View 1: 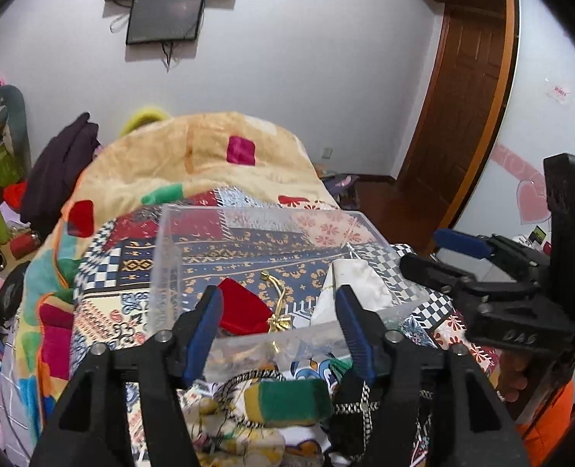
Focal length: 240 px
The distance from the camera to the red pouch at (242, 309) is 21.9 centimeters.
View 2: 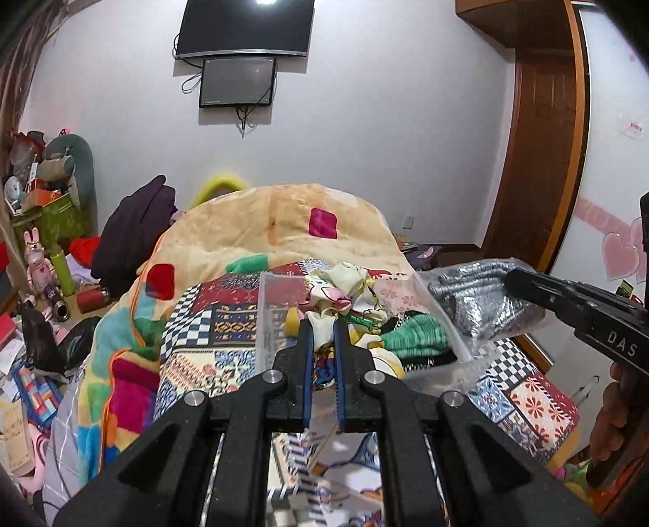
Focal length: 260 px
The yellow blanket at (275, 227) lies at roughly 67.7 centimeters from the camera.
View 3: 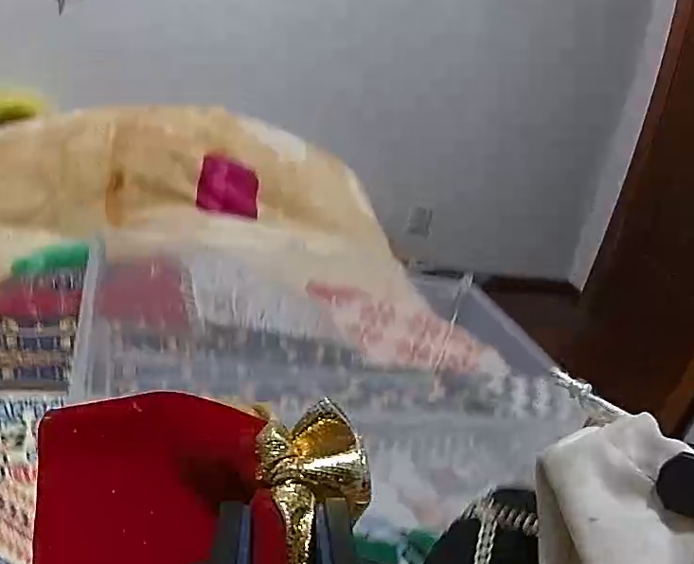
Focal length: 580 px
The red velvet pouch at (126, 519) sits 12.6 centimeters from the camera.
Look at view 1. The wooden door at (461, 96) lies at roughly 129.7 centimeters from the camera.
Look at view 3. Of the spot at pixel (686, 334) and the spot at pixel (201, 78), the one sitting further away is the spot at pixel (686, 334).
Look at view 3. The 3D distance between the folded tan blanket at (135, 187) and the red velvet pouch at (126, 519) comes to 61.7 centimeters.
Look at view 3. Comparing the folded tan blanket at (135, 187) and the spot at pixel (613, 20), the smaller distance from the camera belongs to the folded tan blanket at (135, 187).
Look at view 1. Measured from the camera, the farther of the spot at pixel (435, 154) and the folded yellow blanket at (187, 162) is the spot at pixel (435, 154).
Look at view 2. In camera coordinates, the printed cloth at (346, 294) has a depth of 13.8 centimeters.
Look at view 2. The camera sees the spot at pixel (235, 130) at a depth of 122.9 centimeters.
